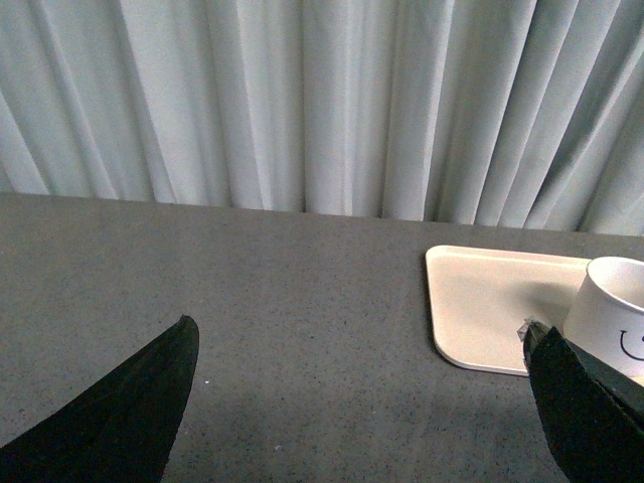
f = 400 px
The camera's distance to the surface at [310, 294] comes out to 50.8 cm.
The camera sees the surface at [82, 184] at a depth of 74.3 cm.
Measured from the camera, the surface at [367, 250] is 60.6 cm away.
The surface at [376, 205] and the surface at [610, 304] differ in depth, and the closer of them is the surface at [610, 304].
